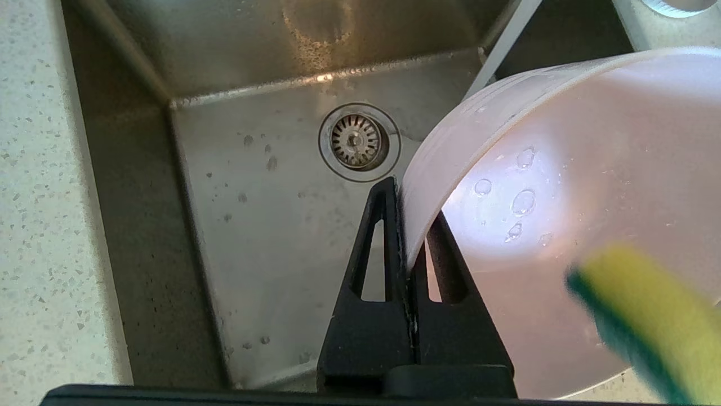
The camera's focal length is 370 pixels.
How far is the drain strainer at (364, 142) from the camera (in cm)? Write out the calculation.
Real size: about 11.3 cm
Endpoints: (319, 142), (399, 142)
Apparent size = 399 - 319 = 80 px
Depth = focal length * real size / apparent size = 370 * 11.3 / 80 = 52.3 cm
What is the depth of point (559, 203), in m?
0.173
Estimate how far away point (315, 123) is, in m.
0.510
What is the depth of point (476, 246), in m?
0.181
